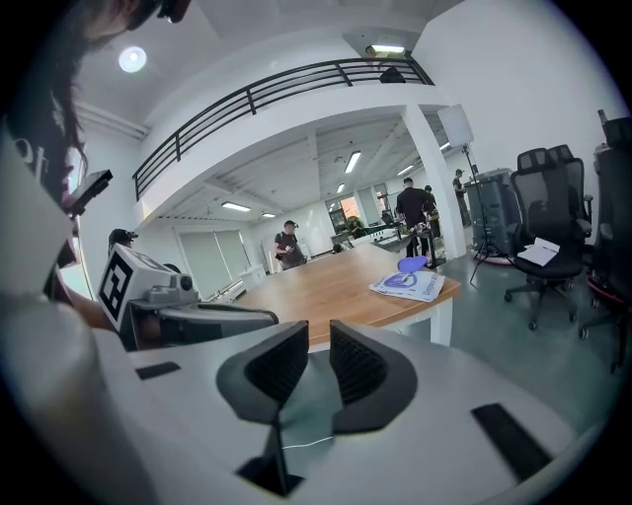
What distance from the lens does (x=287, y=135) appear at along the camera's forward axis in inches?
68.40

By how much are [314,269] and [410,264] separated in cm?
68.5

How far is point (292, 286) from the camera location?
2.779 ft

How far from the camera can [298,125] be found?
1600 millimetres

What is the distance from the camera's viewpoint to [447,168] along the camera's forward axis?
156.0cm

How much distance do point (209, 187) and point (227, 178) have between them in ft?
1.464

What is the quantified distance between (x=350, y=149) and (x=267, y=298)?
383.7 centimetres

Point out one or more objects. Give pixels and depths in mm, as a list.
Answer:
- pack (406, 284): 396 mm

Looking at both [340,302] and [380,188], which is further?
[380,188]

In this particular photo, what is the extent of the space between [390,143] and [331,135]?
1721 mm

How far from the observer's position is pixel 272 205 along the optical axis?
16.601 feet

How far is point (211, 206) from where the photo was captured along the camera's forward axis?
363.7cm

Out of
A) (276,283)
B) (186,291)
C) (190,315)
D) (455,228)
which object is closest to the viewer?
(190,315)

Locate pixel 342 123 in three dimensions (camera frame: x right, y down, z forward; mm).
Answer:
(434, -2203, 2141)

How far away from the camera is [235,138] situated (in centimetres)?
164.0

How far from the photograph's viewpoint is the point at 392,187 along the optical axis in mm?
5104

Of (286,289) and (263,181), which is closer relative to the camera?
(286,289)

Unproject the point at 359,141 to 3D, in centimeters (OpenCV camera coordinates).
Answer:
(98.2, -249.0, 293.4)
